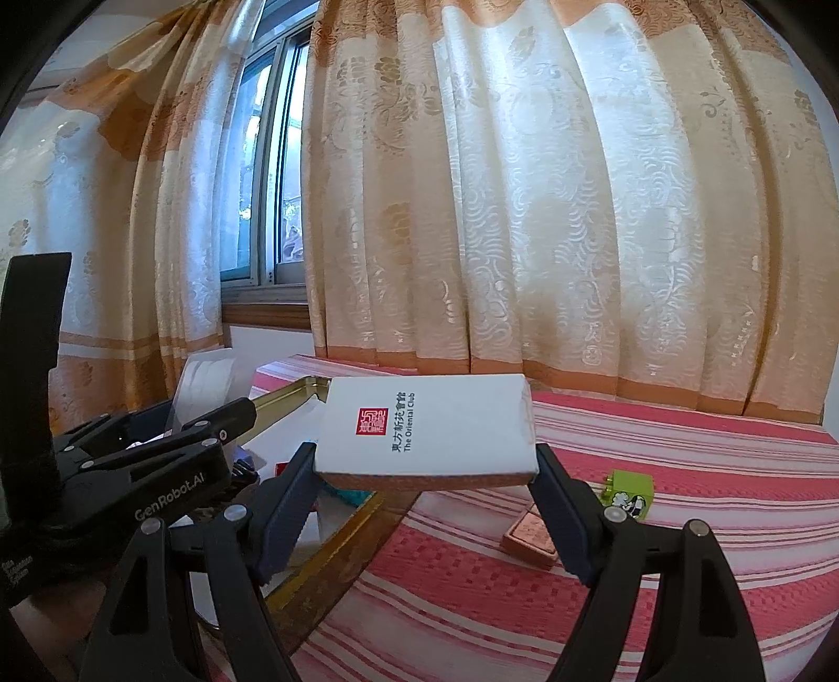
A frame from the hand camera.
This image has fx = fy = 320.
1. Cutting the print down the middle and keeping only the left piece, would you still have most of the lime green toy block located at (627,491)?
no
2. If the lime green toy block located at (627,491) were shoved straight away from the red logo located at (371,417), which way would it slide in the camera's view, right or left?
right
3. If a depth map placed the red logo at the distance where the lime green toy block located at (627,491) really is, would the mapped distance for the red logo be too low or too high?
too high
